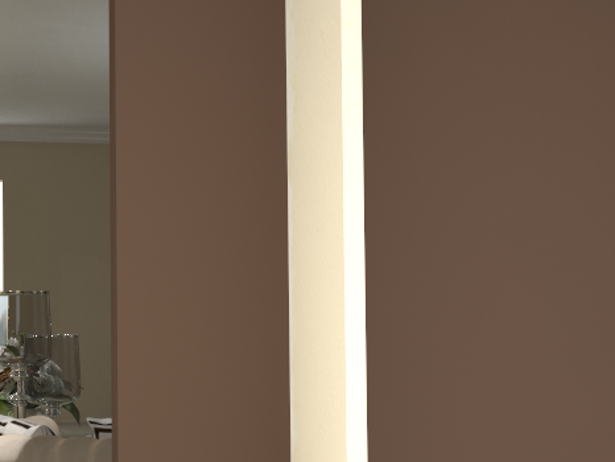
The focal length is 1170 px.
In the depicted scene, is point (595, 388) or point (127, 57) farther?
point (595, 388)

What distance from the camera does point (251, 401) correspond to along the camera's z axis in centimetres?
92

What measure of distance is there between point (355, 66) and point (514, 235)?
258 millimetres

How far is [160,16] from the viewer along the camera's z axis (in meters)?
0.92

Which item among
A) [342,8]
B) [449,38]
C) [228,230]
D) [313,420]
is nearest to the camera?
[342,8]

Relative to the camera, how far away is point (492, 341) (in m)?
0.98

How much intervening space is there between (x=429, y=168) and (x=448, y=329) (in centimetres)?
13

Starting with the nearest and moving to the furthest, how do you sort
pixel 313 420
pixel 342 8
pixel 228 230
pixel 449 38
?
pixel 342 8, pixel 313 420, pixel 228 230, pixel 449 38

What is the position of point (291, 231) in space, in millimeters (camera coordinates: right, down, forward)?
(-13, 1, 927)

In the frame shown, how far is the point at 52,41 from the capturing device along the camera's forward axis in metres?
6.31

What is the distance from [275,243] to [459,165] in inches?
6.8

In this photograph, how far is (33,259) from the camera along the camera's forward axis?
925 centimetres

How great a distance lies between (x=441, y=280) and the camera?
970 mm

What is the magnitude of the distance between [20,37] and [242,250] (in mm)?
5588

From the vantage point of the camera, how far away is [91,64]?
22.7 feet

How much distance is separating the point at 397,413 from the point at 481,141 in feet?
0.78

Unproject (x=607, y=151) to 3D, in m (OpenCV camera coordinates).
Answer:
(0.26, -0.07, 1.02)

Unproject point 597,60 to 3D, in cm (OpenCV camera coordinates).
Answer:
(25, -15, 102)

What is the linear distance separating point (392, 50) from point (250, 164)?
6.1 inches

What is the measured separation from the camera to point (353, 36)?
81 centimetres

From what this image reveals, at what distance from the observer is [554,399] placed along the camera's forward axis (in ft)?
3.26

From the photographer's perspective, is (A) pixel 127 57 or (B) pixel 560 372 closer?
(A) pixel 127 57

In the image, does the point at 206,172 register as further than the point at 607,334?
No
